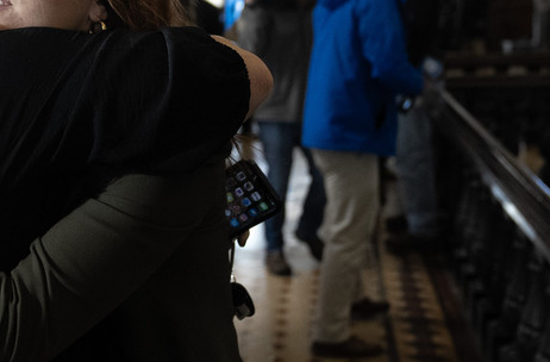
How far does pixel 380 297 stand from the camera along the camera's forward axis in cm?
507

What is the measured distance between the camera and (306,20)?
205 inches

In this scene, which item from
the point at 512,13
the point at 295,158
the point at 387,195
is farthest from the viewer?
the point at 512,13

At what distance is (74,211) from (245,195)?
1.95 ft

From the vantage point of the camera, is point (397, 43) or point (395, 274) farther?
point (395, 274)

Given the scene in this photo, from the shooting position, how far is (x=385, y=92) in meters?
3.97

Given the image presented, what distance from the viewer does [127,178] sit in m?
1.08

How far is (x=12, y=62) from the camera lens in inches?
40.3

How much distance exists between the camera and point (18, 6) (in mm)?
1162

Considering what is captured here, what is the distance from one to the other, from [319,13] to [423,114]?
1.64m

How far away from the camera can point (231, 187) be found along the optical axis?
166cm

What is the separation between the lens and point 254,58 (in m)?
1.39

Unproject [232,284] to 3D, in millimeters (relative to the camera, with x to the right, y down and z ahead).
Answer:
(-63, 151, 1450)

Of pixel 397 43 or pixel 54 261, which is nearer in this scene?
pixel 54 261

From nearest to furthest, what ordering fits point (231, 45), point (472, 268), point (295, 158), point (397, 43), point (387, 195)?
point (231, 45) → point (397, 43) → point (472, 268) → point (387, 195) → point (295, 158)

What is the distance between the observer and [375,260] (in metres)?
5.71

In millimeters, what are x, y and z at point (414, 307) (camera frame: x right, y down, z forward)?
(678, 618, 4918)

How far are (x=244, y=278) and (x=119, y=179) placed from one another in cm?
433

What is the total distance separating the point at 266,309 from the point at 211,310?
11.9 feet

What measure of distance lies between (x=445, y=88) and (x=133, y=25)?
5.48m

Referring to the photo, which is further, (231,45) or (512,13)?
(512,13)

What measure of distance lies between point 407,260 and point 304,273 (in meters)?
0.67

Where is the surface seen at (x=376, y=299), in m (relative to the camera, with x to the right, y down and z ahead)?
(0.51, 0.59, 5.03)
